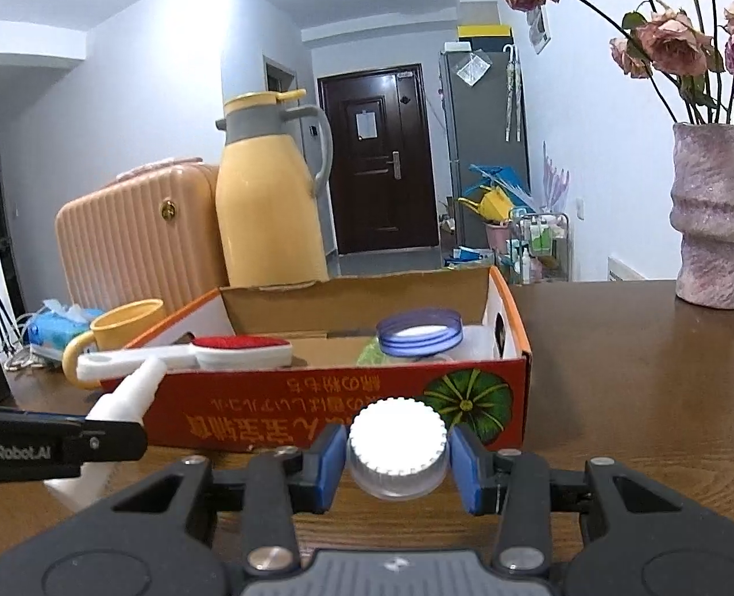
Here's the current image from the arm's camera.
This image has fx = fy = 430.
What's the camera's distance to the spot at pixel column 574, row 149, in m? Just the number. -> 1.68
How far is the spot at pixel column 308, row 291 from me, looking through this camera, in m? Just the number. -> 0.49
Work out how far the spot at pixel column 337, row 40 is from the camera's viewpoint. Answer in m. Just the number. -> 4.27
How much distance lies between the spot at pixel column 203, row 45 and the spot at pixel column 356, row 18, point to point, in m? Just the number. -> 2.21
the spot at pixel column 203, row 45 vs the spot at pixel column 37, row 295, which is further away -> spot at pixel column 37, row 295
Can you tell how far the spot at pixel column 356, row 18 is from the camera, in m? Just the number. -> 3.96
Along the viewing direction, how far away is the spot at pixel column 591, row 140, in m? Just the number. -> 1.44
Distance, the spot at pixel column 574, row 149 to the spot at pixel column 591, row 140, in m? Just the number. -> 0.26
